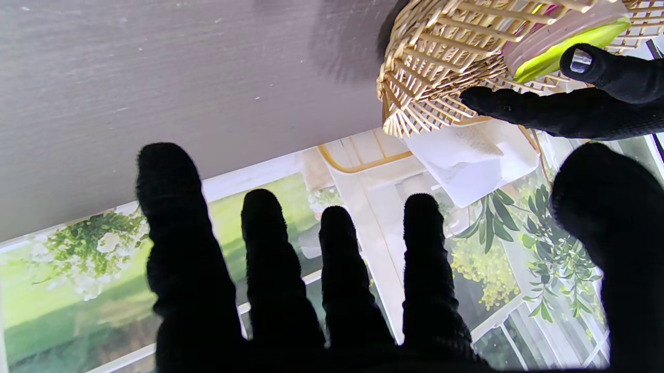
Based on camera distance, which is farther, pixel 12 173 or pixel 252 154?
pixel 252 154

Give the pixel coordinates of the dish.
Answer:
(565, 44)

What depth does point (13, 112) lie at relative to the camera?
169 mm

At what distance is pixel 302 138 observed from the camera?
0.444 metres

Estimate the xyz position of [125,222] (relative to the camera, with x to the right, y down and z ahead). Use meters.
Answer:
(-0.337, 0.061, 0.446)

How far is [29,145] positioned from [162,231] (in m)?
0.233

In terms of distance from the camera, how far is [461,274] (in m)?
0.556

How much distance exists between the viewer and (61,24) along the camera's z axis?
0.129 m

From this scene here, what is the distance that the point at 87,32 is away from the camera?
0.453 feet

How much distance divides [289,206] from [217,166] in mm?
140

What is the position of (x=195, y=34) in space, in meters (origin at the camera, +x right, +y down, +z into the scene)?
(-0.084, -0.088, 0.165)

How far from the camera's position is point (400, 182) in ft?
1.798

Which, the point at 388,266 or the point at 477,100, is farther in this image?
the point at 388,266

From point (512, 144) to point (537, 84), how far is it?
0.401 m

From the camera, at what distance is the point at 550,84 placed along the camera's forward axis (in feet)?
1.123

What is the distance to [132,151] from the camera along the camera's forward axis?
0.911 feet

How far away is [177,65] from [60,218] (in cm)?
36.9
